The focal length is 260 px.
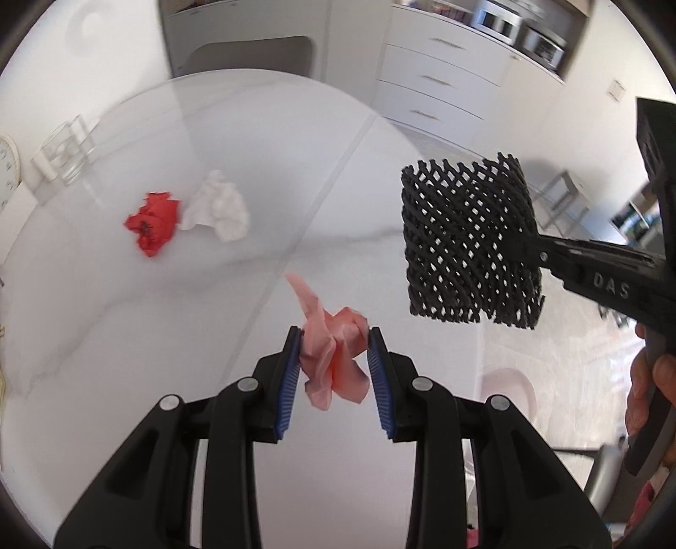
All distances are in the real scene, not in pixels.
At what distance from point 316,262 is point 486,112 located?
184.1 centimetres

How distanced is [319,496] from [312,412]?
0.08m

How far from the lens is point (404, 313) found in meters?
0.25

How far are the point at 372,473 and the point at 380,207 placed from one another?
0.941 feet

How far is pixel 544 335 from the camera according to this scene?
1041mm

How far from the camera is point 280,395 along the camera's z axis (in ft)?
0.24

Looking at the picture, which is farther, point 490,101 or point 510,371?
point 490,101

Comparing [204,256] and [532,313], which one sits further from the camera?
[204,256]

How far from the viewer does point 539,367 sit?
959mm

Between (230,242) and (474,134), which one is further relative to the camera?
(474,134)

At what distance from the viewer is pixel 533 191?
155.9 centimetres

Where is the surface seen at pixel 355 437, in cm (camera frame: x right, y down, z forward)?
(2.0, 13.9, 19.1)

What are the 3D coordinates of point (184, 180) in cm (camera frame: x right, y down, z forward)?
(-20.8, -13.3, 30.5)

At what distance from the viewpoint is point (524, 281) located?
13.4 cm

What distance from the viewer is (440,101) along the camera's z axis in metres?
1.38

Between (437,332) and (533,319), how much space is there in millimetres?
107

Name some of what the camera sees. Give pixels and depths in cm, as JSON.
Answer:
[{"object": "red wad", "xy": [151, 222], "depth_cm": 23.9}, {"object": "round white table", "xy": [127, 338], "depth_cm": 20.6}]

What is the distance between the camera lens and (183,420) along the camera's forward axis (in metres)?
0.06
